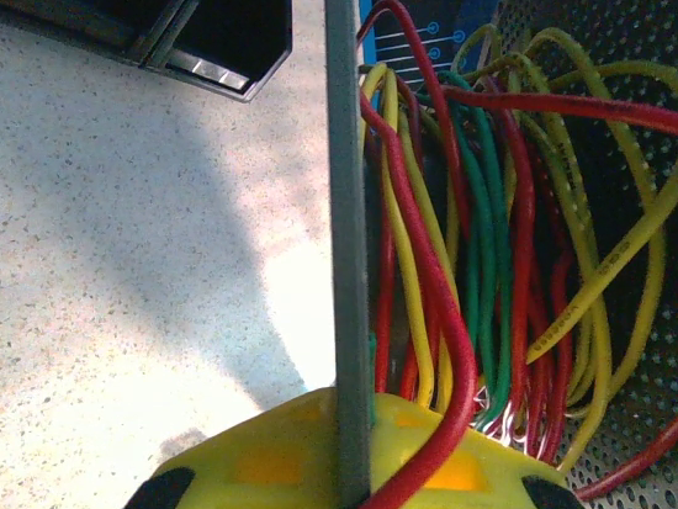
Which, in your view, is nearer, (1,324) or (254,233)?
(1,324)

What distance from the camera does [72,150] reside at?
33.4cm

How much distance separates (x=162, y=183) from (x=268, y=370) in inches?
9.58

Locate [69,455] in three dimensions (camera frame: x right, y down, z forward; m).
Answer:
(-0.189, 0.141, 0.342)

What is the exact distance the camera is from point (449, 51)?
0.72 meters

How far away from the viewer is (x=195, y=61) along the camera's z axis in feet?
1.21

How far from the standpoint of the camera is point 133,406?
0.39 m

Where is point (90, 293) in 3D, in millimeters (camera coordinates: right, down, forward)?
(-180, 29, 351)

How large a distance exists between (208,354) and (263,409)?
0.12m

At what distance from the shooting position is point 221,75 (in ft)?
1.31

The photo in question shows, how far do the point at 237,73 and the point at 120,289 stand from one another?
0.20 metres

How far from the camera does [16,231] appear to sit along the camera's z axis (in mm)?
305

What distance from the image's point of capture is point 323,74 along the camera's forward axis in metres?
0.61

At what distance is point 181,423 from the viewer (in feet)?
1.42

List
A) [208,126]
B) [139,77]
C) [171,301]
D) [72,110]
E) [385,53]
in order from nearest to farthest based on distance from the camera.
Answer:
1. [72,110]
2. [139,77]
3. [171,301]
4. [208,126]
5. [385,53]

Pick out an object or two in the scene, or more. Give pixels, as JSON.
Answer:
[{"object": "red cable", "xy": [430, 319]}, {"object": "cables", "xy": [485, 232]}]

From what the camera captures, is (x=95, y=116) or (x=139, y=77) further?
(x=139, y=77)

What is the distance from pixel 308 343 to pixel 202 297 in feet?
0.65
